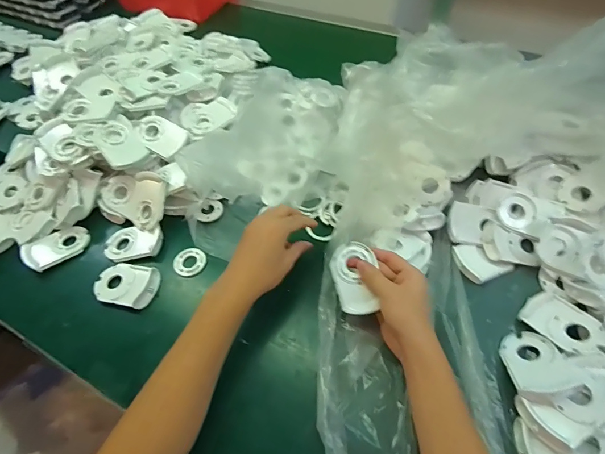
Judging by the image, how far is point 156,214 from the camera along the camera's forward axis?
0.545 meters

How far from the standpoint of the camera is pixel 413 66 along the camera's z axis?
0.574 metres

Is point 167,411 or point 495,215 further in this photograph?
point 495,215

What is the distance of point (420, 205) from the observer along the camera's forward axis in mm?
499

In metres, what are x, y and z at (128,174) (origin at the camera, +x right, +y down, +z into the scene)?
(-0.270, -0.083, 0.576)

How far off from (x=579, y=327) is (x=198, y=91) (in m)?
0.651

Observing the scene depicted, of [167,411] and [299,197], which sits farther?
[299,197]

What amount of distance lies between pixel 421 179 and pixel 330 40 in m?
0.815

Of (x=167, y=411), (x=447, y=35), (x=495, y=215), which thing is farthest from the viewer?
(x=447, y=35)

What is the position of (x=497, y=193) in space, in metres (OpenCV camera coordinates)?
(0.282, -0.049, 0.518)

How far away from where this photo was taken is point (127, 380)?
0.441 m

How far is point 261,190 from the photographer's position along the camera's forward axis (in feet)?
1.875

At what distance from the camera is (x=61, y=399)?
42.48 inches

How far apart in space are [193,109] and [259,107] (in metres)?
0.112

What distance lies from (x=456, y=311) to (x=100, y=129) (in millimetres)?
579

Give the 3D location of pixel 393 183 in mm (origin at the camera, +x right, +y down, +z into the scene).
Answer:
(123, -59, 485)

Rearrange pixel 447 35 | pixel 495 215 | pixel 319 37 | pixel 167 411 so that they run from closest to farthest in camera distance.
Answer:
pixel 167 411
pixel 495 215
pixel 447 35
pixel 319 37

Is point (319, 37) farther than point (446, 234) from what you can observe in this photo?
Yes

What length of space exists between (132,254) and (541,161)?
2.031ft

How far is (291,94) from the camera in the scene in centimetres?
63.9

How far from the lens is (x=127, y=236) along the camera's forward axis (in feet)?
1.823

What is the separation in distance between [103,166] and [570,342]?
68.9 cm

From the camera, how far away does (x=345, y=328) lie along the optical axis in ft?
1.449
